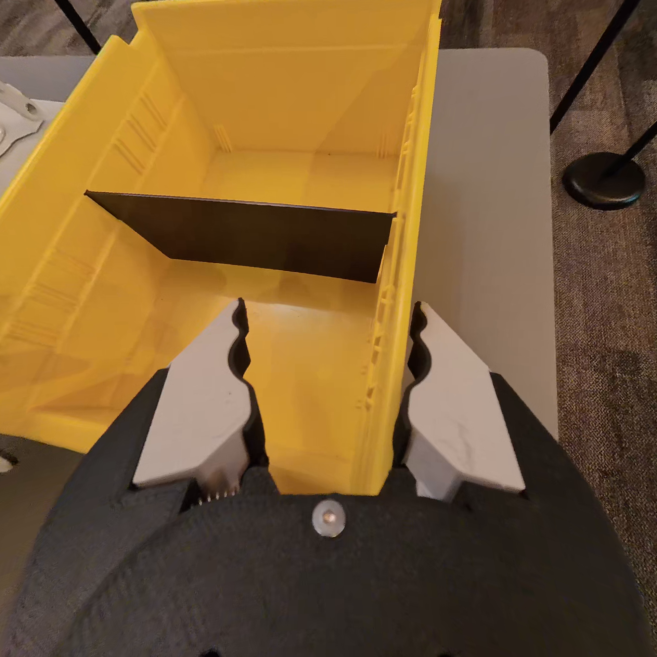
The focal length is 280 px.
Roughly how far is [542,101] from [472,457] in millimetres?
346

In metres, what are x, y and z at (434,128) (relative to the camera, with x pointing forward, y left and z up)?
(0.259, -0.100, 0.188)

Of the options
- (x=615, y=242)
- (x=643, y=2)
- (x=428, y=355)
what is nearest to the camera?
(x=428, y=355)

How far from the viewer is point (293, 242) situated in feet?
0.595

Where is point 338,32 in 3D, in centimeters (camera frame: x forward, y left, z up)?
(18.0, -0.7, 19.3)

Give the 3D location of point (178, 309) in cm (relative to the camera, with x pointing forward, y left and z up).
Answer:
(22.5, 12.3, 1.5)

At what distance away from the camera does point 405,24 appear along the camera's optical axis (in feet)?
0.560

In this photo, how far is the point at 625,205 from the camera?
941 millimetres

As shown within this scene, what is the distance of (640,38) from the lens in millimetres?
1195

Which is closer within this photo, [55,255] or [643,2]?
[55,255]

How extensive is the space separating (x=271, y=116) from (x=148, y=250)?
0.505 ft

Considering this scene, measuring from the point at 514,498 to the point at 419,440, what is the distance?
0.021m

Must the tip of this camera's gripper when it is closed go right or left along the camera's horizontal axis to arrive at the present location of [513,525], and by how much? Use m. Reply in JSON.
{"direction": "right", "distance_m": 0.034}

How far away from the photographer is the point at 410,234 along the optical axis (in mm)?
113

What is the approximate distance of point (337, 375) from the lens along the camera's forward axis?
192mm

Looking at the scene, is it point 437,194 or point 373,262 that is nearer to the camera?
point 373,262

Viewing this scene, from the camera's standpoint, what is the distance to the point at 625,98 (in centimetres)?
110.3

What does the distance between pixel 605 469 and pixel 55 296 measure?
3.681 ft

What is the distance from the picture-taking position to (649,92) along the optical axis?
1.097 meters

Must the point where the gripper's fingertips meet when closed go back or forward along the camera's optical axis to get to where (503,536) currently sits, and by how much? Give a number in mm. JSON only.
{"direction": "back", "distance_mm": 102}

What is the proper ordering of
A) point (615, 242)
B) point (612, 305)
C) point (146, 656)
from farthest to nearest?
point (615, 242), point (612, 305), point (146, 656)

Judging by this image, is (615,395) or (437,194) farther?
(615,395)

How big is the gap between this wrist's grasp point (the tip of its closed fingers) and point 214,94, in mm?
219

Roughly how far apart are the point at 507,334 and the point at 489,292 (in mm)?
33

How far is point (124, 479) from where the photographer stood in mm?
59

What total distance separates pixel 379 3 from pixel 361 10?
0.43 inches

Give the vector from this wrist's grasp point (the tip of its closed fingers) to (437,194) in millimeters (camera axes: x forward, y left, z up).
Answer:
(83, -93, 100)
